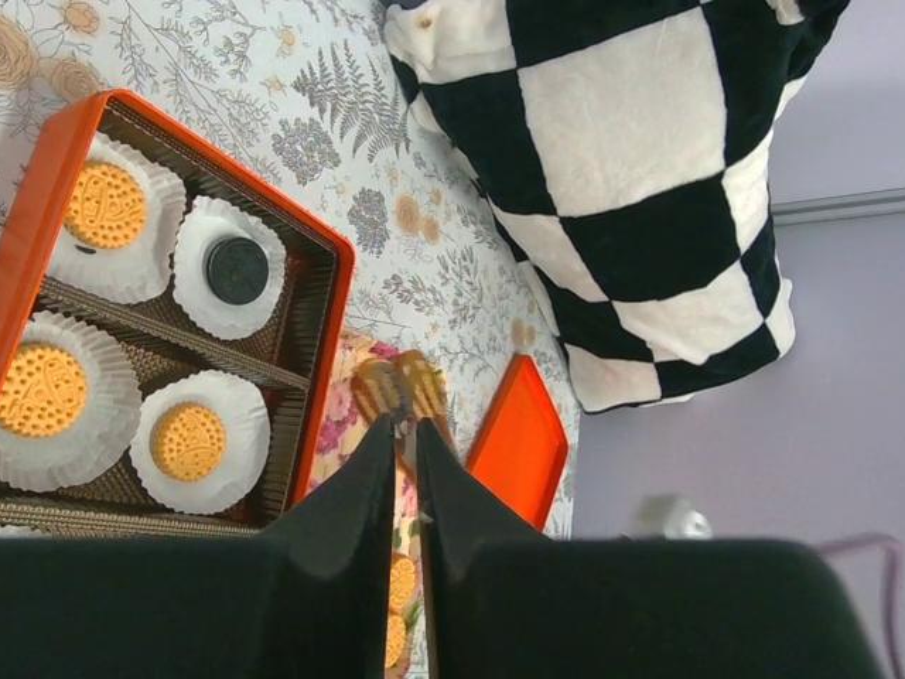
Estimate how far from the lens the golden cookie located at (44, 389) is. Tell me briefly. Approximately 31.1 centimeters.
How far apart are the fingertips and the orange cookie located at (190, 430)? Tell me briefly. approx 27.2 centimeters
Lateral offset, tool tip to the golden cookie located at (44, 389)? Tell me briefly. Approximately 19.0 centimeters left.
